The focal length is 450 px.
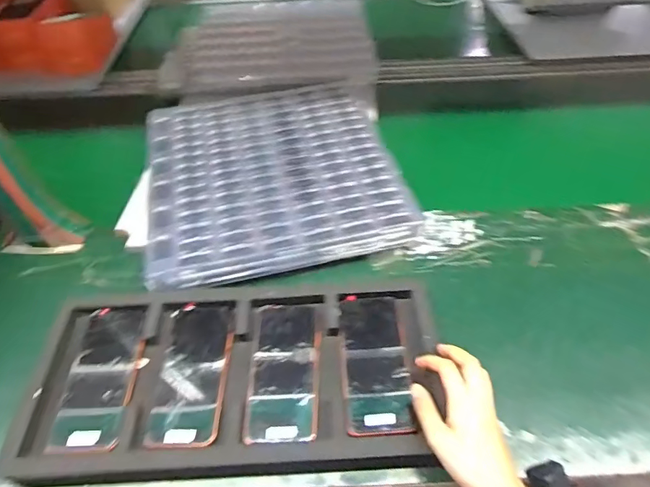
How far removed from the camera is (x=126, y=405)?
0.53 meters

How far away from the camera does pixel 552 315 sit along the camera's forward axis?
2.006 feet

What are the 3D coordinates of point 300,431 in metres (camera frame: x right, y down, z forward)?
(-0.027, 0.209, 0.507)

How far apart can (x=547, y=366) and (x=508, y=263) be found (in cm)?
16.0

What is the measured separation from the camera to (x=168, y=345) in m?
0.58

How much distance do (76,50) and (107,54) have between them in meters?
0.07

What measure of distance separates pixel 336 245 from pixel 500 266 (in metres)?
0.24

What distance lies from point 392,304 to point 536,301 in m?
0.21

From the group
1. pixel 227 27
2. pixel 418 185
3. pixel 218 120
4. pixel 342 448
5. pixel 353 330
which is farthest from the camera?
pixel 227 27

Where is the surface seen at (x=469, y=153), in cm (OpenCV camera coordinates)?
(29.2, -18.3, 91.0)

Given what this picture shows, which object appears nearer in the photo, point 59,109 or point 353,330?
point 353,330

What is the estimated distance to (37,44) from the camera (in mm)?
1024

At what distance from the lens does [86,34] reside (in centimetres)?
108.2

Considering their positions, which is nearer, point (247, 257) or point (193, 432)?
point (193, 432)

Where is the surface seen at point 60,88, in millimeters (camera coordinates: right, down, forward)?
(-626, -368, 1072)

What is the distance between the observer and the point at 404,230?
65.0 cm

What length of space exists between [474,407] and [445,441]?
0.148ft

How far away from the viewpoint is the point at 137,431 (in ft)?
1.67

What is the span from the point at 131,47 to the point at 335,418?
3.970ft

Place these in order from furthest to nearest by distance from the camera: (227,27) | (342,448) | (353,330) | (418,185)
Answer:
1. (227,27)
2. (418,185)
3. (353,330)
4. (342,448)

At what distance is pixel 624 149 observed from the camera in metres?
0.76

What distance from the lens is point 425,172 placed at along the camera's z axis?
37.23 inches

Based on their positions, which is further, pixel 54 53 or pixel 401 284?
pixel 54 53
